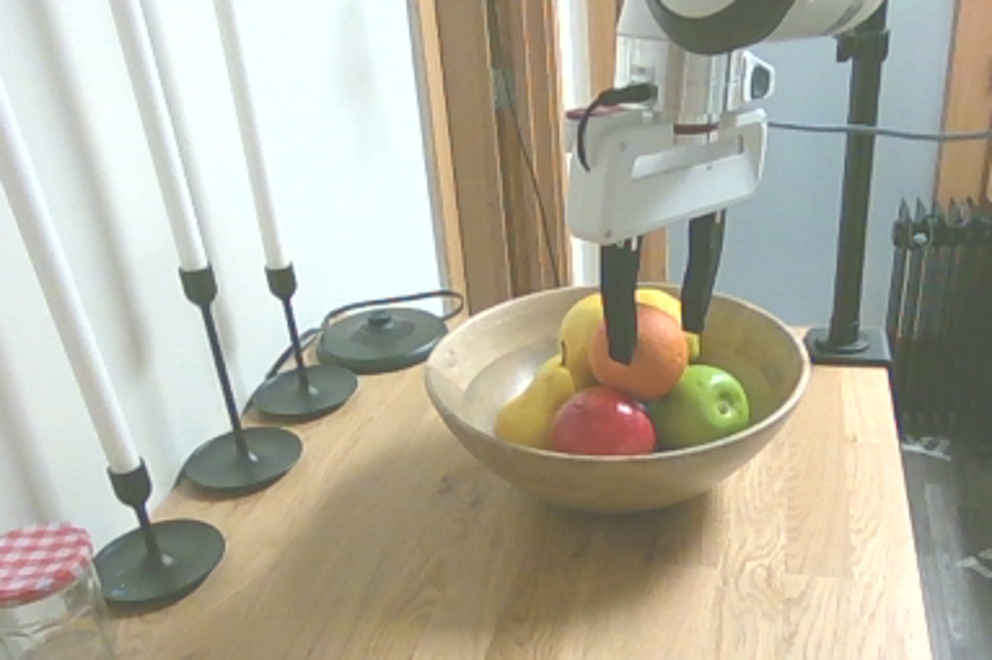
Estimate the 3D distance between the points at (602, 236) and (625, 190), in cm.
3.4
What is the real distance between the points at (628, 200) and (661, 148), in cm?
4.8
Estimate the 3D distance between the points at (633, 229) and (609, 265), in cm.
3.8
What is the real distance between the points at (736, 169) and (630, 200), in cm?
13.1
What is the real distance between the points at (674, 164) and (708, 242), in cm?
8.9
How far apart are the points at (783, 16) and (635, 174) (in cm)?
15.5
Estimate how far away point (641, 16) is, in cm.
66.0
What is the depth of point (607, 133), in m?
0.648
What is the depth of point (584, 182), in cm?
66.0
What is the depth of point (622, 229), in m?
0.678
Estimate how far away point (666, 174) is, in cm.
69.9
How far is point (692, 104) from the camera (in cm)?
67.0
